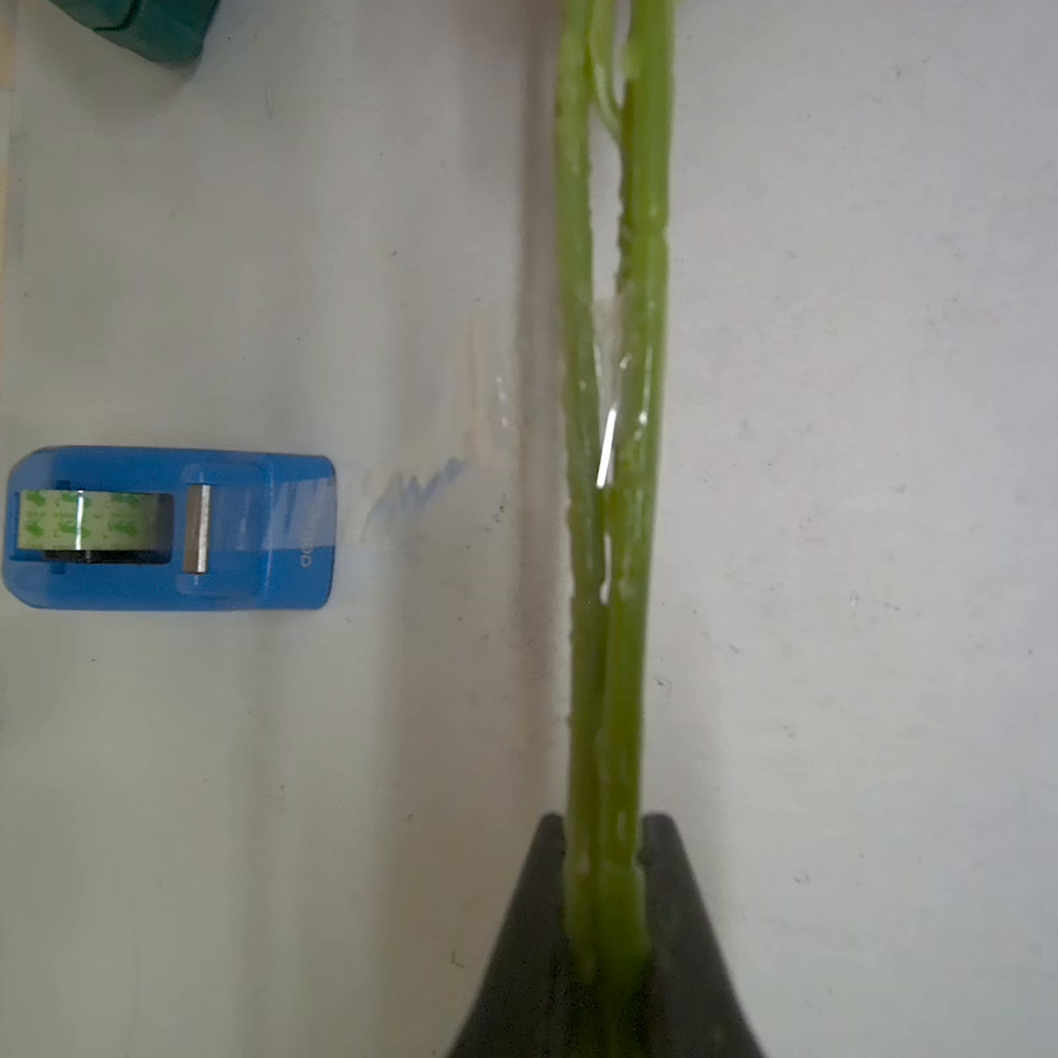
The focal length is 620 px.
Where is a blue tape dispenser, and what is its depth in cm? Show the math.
Pixel: (131, 527)
Endpoints: (168, 609), (170, 449)
Apparent span = √((170 - 168)² + (609 - 449)²) = 160 px
Actual span ≈ 5.1 cm
Depth = focal length · actual span / apparent span = 620 · 5.1 / 160 = 19.8 cm
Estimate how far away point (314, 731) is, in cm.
22.2
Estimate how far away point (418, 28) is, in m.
0.221
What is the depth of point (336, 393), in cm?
22.7
